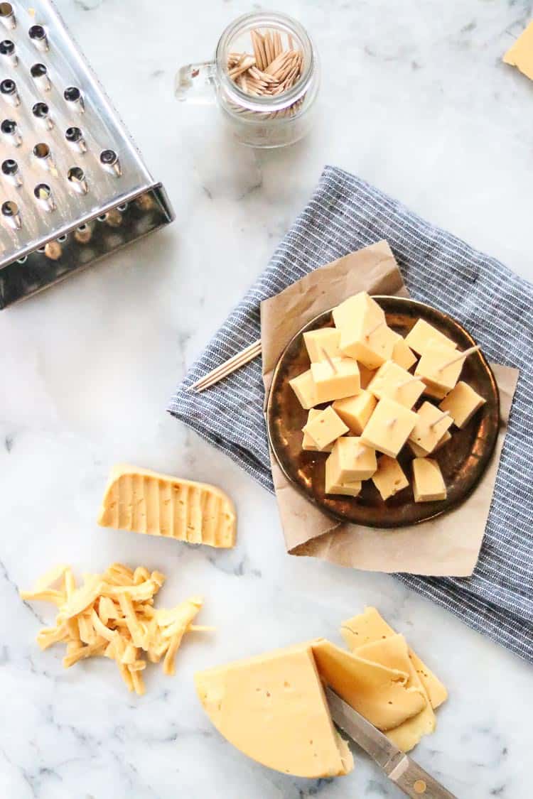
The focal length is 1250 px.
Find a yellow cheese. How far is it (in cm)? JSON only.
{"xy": [276, 713], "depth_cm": 77.8}
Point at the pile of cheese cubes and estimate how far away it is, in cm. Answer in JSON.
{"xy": [381, 400], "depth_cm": 74.1}
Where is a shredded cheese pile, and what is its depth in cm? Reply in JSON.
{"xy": [114, 619], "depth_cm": 79.9}
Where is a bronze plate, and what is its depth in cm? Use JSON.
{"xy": [450, 456], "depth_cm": 77.5}
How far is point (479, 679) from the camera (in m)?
0.805
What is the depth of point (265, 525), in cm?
81.8
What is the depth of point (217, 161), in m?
0.831
